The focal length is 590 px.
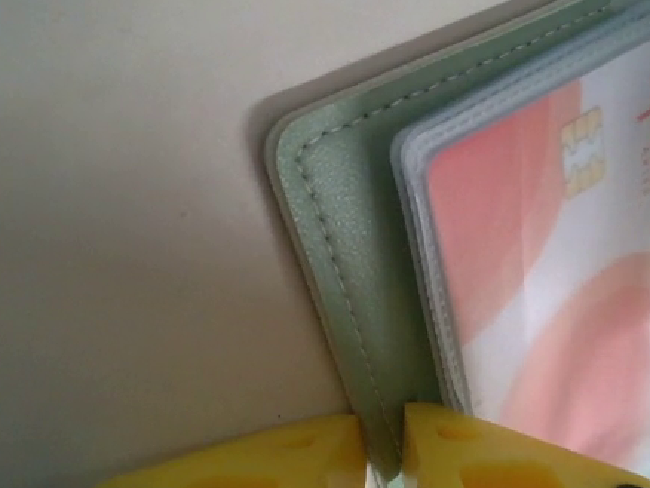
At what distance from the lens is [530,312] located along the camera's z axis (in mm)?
85

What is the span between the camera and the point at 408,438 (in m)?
0.08

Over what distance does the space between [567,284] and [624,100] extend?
1.12 inches

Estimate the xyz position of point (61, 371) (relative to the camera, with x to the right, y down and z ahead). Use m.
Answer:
(-0.028, 0.014, 0.065)

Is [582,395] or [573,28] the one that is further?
[582,395]

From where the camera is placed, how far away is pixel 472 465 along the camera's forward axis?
0.231 feet

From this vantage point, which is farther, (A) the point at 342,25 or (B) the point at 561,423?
(B) the point at 561,423

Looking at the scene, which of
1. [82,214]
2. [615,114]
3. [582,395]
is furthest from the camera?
[582,395]

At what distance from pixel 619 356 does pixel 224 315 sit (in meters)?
0.07

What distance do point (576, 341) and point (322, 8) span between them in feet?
0.22

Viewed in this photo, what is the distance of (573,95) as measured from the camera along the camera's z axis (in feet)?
0.24

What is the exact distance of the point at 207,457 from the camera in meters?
0.07

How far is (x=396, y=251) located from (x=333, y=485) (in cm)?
3.1

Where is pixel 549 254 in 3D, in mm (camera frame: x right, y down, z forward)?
(33, 1, 83)

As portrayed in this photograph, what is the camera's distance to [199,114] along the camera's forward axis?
62 millimetres

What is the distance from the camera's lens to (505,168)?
0.239 ft

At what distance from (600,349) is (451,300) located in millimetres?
40

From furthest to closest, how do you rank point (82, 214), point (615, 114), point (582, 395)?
point (582, 395), point (615, 114), point (82, 214)

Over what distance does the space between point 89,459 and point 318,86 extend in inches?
1.99

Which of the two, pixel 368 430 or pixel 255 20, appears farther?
pixel 368 430

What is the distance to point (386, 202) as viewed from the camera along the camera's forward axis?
0.07 metres

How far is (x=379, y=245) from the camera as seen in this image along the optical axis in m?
0.08

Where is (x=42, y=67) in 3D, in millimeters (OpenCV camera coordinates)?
(-26, -16, 53)
